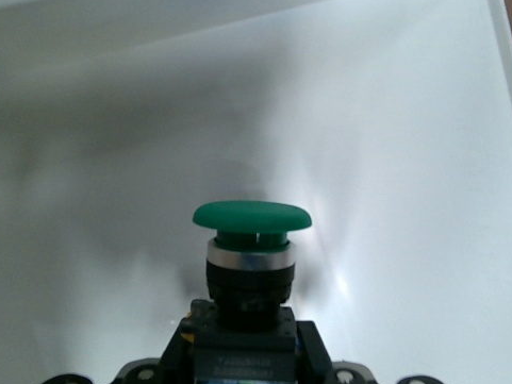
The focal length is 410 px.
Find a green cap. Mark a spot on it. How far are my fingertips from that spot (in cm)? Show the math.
Where the fingertips would meet: at (252, 344), depth ≈ 16.4 cm
Green cap: at (247, 224), depth ≈ 13.4 cm
Ahead = object depth - fingertip depth = 13.4 - 16.4 = -3.0 cm
Right of the fingertips ≈ 0.0 cm
Down from the fingertips ≈ -5.0 cm
Distance = √(ahead² + right² + down²) = √((-3.0)² + 0.0² + (-5.0)²) = 5.8 cm
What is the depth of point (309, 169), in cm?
20.8
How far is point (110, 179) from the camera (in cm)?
20.3
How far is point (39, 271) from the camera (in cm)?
20.3
